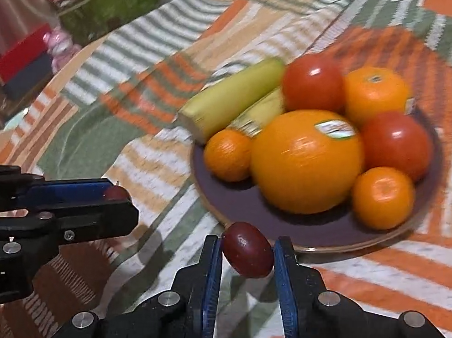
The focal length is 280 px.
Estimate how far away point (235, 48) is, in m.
0.343
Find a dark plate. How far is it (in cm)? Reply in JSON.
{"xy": [333, 230], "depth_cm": 15.6}
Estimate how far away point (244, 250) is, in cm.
11.4
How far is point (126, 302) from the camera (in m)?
0.145
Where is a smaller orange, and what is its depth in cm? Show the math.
Position in the image: (226, 156)
Edge pixels: (225, 181), (229, 129)
Size in pixels = √((229 - 225)² + (181 - 129)²) = 52 px
Physical size ≈ 3.6 cm
Distance from the camera = focal length · physical size / size in pixels = 280 · 3.6 / 52 = 19.4 cm
